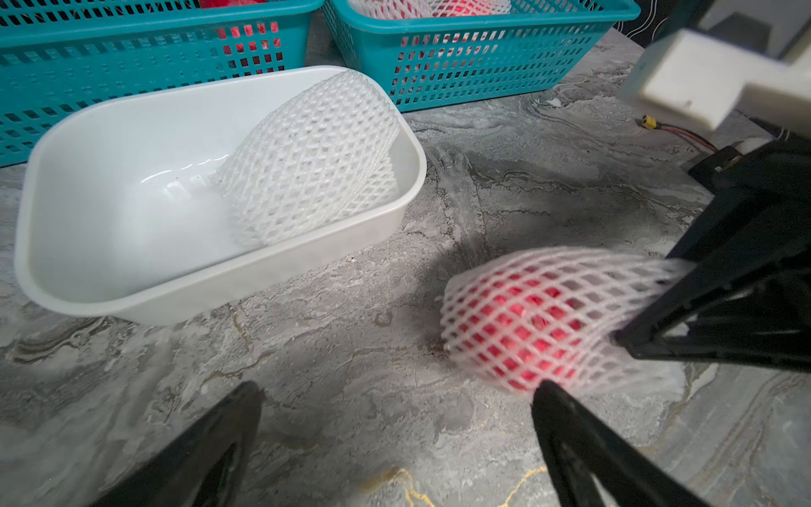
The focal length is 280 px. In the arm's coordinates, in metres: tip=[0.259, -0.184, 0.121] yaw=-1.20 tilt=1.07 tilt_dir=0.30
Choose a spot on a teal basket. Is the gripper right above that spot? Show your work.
Teal basket: at (83, 51)
Where the gripper would land: (377, 421)
Error right in the picture: about -0.221 m
Error up in the picture: about 0.199 m
Picture right, in the arm's axes = (cos(yaw), sin(yaw)) = (cos(-1.20), sin(-1.20)) = (0.362, -0.932)
Picture up, in the arm's axes = (-sin(yaw), cos(yaw)) = (0.932, 0.362)
Move = error right * picture right + error up * picture up = -0.221 * (0.362, -0.932) + 0.199 * (0.932, 0.362) = (0.105, 0.278) m
New position = tip + move = (0.259, -0.184) + (0.105, 0.278) = (0.364, 0.094) m
Length of the move = sqrt(0.105^2 + 0.278^2) = 0.297 m
Lined up (within 0.02 m)? 0.297 >= 0.02, so no
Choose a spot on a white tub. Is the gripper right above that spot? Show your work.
White tub: at (128, 249)
Where the gripper would land: (377, 421)
Error right in the picture: about -0.197 m
Error up in the picture: about 0.103 m
Picture right, in the arm's axes = (cos(yaw), sin(yaw)) = (cos(-1.20), sin(-1.20)) = (0.362, -0.932)
Picture up, in the arm's axes = (-sin(yaw), cos(yaw)) = (0.932, 0.362)
Move = error right * picture right + error up * picture up = -0.197 * (0.362, -0.932) + 0.103 * (0.932, 0.362) = (0.025, 0.221) m
New position = tip + move = (0.259, -0.184) + (0.025, 0.221) = (0.284, 0.037) m
Length of the move = sqrt(0.025^2 + 0.221^2) = 0.222 m
Lined up (within 0.02 m)? 0.222 >= 0.02, so no
